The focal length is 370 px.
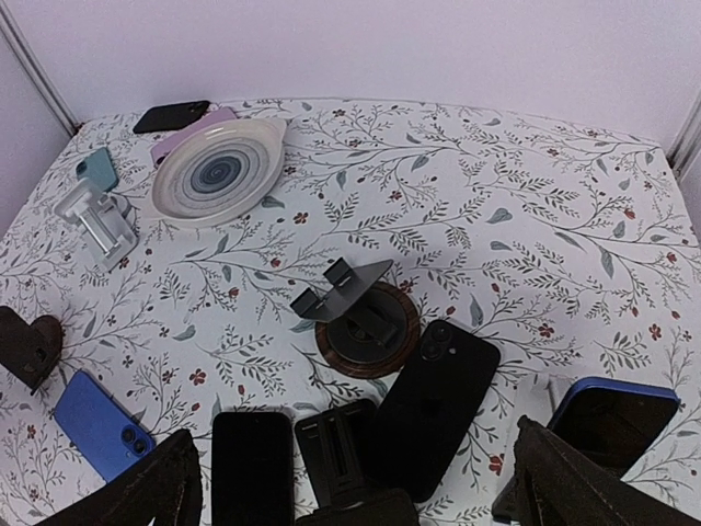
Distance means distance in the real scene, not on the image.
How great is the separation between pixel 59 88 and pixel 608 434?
1.011 m

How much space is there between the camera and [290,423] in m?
0.287

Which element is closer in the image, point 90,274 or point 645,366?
point 645,366

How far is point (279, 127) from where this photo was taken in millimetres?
462

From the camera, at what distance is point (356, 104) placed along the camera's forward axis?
1.680ft

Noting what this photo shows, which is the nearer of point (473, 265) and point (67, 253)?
point (473, 265)

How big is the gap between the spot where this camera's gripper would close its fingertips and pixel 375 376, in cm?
21.4

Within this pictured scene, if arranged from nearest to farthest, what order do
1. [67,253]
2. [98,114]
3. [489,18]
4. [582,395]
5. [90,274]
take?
[582,395] < [489,18] < [90,274] < [67,253] < [98,114]

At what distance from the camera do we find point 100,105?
0.622 metres

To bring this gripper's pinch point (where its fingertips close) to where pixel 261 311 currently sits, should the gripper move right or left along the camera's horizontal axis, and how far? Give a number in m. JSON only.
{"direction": "left", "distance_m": 0.089}

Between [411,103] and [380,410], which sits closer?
[380,410]

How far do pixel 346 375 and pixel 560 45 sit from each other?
1.504 ft

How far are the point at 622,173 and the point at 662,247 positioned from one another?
117mm

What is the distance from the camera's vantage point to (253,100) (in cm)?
56.1

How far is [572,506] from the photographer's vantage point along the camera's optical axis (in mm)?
61

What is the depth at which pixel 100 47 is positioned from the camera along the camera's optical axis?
0.495 meters

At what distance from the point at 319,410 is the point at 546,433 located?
243 millimetres

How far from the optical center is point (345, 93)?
52.1 centimetres

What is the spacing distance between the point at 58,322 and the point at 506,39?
2.209ft

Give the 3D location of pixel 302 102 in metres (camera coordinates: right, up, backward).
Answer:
(-0.075, 0.242, -0.535)

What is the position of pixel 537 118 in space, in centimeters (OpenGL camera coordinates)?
(26.3, 20.1, -46.0)

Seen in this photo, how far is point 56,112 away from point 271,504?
88.4cm

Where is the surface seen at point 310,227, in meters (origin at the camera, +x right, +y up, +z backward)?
(-0.045, 0.036, -0.399)

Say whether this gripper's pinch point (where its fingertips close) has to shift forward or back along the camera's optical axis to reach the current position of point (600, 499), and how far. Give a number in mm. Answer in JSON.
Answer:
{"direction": "back", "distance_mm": 41}

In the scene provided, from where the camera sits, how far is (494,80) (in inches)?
17.37

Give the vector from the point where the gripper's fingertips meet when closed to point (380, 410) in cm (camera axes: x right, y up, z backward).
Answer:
(2.1, -6.5, -18.3)

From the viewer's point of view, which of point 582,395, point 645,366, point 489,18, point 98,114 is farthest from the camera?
point 98,114
